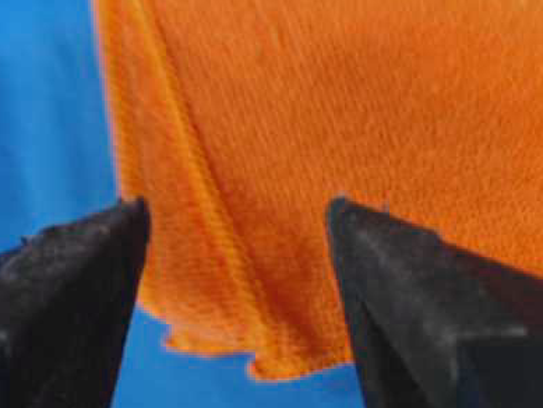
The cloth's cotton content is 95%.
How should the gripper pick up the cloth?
Pinch a fold or raised edge of the cloth between the fingers and lift it gently.
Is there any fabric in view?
Yes, a piece of fabric is lying in view.
camera-to-surface at x=35, y=38 minus camera-to-surface at x=63, y=393?
Roughly 13.0cm.
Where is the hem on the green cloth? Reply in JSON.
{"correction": "the cloth is orange, not green", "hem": "along its left side"}
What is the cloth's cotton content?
The cloth's cotton content is 95%.
is the camera less than 20cm away from the surface at x=461, y=366
Yes.
the surface at x=116, y=273 vs the towel at x=397, y=44, which is further away
The towel at x=397, y=44 sits farther back.
Which is at less depth: the surface at x=78, y=25 or the surface at x=450, y=281?
Closer: the surface at x=450, y=281
